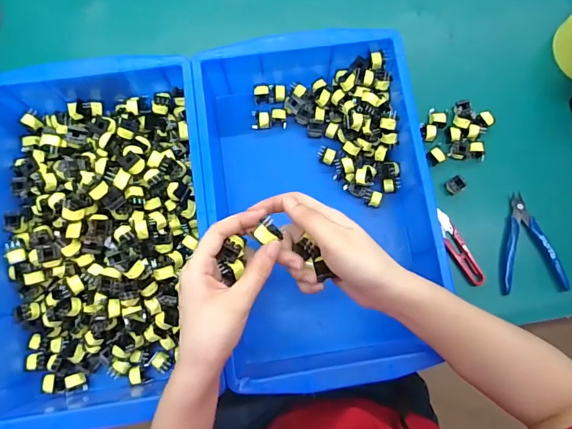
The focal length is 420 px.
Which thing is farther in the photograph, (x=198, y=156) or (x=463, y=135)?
(x=463, y=135)

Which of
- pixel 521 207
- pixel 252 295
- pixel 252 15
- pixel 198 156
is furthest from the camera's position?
pixel 252 15

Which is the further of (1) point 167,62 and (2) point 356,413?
(2) point 356,413

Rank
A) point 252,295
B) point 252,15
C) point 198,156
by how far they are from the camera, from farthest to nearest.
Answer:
point 252,15
point 198,156
point 252,295

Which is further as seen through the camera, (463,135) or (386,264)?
(463,135)

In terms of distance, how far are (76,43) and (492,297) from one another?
66.9 cm

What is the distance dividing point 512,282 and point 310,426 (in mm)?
299

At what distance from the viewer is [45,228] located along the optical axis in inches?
17.47

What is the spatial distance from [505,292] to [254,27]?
1.837ft

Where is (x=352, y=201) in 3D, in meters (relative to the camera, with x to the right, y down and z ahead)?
(0.081, -0.016, 0.506)

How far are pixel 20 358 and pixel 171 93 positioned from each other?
0.332 metres

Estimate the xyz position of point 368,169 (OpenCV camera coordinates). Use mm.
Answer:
(97, -53, 485)

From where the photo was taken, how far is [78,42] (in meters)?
0.626

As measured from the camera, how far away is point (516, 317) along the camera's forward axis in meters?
0.495

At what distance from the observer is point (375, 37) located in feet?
1.497

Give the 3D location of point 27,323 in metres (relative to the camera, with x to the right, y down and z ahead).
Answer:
(-0.277, 0.117, 0.460)

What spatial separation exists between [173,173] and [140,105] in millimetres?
116

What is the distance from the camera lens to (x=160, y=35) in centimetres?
67.7

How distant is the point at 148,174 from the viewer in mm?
428

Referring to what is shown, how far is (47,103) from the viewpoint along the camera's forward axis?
510mm

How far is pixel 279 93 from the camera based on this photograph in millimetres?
518

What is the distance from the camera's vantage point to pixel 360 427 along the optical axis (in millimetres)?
501

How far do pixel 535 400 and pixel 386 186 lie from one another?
10.06 inches
